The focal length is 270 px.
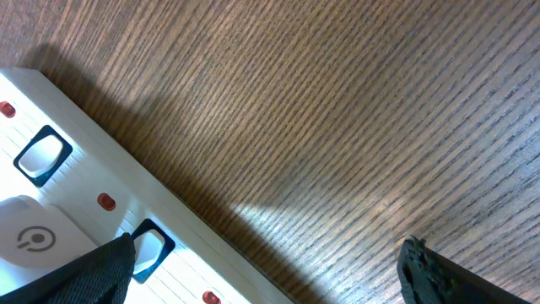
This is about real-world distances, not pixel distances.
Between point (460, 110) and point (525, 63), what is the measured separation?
0.068ft

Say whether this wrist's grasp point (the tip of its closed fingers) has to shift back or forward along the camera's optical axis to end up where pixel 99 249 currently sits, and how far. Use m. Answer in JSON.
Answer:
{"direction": "back", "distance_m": 0.017}

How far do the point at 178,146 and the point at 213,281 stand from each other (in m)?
0.06

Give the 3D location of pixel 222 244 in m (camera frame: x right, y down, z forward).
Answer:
(-0.019, 0.039, 0.113)

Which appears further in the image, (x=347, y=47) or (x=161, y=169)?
(x=161, y=169)

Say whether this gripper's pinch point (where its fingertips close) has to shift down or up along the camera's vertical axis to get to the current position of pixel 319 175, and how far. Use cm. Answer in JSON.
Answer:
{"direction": "up", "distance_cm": 2.6}

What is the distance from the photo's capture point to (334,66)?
3.71 inches

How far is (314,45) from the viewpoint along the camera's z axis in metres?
0.09

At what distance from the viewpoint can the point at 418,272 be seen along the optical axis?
8.3 centimetres

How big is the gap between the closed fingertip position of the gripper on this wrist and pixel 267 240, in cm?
1.8

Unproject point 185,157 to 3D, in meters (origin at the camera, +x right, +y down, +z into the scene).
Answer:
(-0.034, 0.003, 0.115)

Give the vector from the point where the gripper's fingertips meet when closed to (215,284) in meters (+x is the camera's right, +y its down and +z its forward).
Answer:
(-0.019, 0.014, 0.005)

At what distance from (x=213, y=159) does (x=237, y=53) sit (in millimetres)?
42

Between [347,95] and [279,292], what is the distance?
0.08 meters

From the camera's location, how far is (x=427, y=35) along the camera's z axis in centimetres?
8.6

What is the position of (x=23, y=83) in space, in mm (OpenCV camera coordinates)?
(-97, -27, 108)

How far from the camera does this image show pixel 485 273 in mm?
95

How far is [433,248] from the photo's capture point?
9.8 centimetres

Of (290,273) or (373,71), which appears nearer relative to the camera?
(373,71)

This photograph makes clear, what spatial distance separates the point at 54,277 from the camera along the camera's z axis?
0.06 metres

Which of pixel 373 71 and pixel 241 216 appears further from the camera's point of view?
pixel 241 216

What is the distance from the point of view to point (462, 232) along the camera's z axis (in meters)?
0.09

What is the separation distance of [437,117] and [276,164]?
0.06 m

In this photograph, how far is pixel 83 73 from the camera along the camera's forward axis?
0.12 m

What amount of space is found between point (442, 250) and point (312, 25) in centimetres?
9.1
